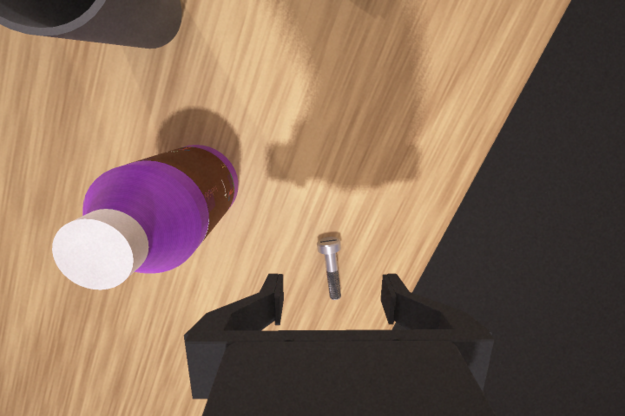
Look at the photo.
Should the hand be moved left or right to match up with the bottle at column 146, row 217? left
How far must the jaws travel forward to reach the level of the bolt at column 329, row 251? 94 mm
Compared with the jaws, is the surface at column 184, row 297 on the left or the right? left
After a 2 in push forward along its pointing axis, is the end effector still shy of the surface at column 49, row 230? yep
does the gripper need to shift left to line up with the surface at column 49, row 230 yep
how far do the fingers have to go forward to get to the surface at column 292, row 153 115 mm
